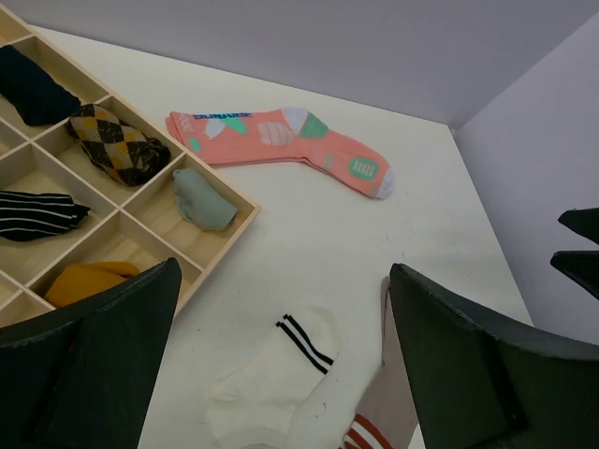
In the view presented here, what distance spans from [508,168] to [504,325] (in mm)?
786

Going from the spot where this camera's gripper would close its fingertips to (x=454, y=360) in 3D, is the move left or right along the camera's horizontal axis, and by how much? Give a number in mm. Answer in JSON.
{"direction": "right", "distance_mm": 44}

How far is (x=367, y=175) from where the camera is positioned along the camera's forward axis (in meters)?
0.607

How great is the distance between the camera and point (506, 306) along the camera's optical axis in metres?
0.650

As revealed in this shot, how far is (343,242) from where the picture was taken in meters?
0.549

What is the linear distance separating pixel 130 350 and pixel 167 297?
2.9 centimetres

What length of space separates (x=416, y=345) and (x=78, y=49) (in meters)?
0.578

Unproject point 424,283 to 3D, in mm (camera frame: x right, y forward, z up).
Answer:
(41, 118, -18)

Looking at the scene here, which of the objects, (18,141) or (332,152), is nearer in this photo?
(18,141)

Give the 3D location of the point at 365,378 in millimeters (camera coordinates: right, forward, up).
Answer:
(86, 465, -193)

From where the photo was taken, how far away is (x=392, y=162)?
2.263 ft

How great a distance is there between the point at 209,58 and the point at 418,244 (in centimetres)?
45.8

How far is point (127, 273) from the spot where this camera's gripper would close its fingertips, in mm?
270

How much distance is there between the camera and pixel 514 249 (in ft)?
2.408

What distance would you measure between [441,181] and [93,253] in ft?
2.047

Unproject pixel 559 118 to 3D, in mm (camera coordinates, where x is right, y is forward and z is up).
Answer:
(484, 671, 201)

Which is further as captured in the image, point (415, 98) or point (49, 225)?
point (415, 98)

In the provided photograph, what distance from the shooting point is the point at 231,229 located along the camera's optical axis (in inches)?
18.07

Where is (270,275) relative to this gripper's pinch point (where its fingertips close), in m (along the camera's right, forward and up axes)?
(-0.030, 0.322, -0.045)

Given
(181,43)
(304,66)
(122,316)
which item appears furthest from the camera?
(304,66)

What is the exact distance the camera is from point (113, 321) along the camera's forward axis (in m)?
0.097

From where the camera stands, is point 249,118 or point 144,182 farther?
point 249,118

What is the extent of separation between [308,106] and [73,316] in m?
0.619

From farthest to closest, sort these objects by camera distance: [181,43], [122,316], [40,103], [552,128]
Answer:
[552,128] → [181,43] → [40,103] → [122,316]

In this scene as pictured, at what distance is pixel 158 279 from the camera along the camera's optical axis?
12.7 cm

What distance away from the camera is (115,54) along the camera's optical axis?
517mm

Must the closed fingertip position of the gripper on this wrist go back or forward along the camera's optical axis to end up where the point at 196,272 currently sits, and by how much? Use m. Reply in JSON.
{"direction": "forward", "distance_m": 0.240}
